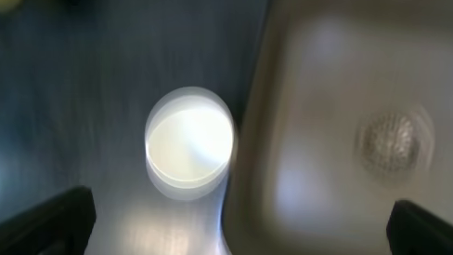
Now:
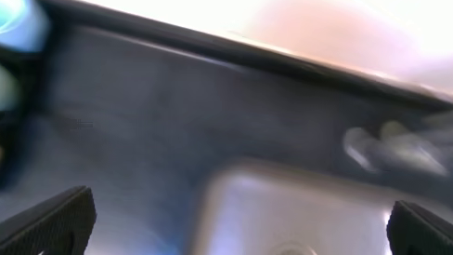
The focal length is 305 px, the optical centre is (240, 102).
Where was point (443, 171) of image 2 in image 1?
out of view
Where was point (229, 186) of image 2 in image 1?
out of view
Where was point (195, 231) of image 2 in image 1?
[261, 36]
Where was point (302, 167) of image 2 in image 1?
out of view
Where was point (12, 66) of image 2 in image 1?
out of view
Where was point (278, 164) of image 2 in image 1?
out of view
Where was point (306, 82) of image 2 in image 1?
out of view
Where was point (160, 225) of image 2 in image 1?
[222, 34]
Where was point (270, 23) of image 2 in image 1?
out of view
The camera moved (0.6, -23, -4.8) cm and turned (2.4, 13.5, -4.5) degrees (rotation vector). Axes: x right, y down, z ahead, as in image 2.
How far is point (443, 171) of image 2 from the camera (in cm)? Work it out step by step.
Match in image 1: out of view, so can't triangulate
Depth ≈ 46.2 cm
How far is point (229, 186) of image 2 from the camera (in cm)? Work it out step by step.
Match in image 1: out of view, so can't triangulate
Depth ≈ 41.5 cm
